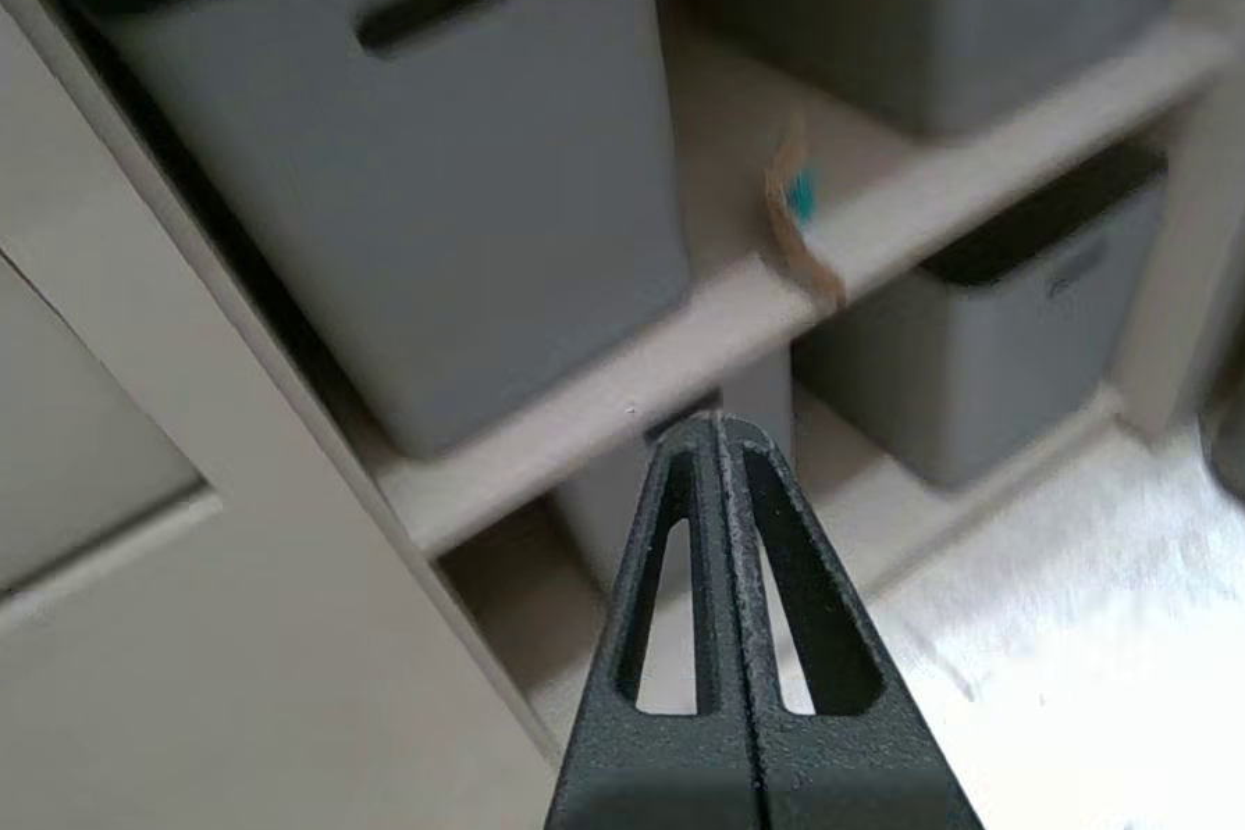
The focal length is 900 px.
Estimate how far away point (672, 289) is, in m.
0.616
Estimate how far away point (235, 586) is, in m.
0.488
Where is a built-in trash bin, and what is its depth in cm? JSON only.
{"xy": [964, 355], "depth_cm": 80.2}
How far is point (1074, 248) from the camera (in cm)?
76.8
